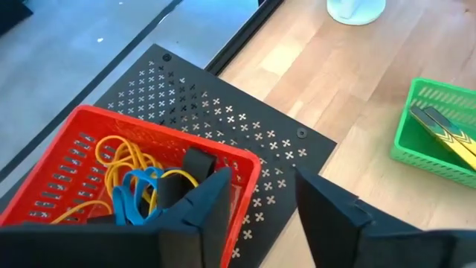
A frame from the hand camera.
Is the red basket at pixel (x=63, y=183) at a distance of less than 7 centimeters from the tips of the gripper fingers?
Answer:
no
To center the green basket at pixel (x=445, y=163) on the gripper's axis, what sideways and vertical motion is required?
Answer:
The in-plane displacement from the gripper axis to the green basket at pixel (x=445, y=163) amounts to 22.9 centimeters to the right and 7.0 centimeters down.
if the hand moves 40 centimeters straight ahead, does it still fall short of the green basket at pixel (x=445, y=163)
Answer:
no
